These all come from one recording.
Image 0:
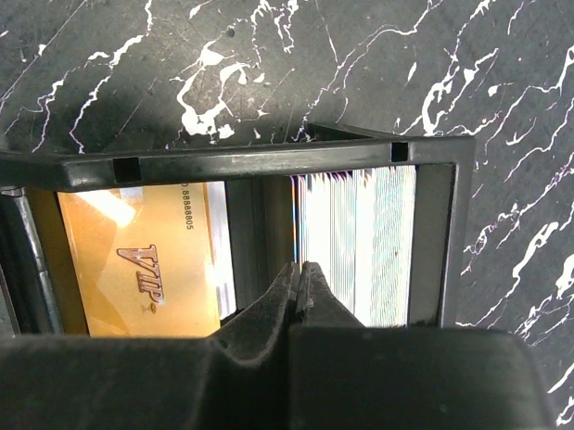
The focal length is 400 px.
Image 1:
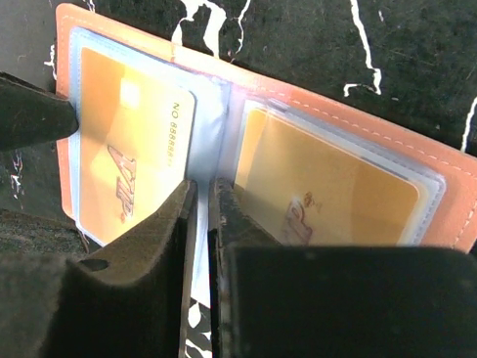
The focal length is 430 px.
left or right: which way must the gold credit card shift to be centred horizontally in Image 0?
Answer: right
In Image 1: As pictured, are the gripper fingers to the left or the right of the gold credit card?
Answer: left
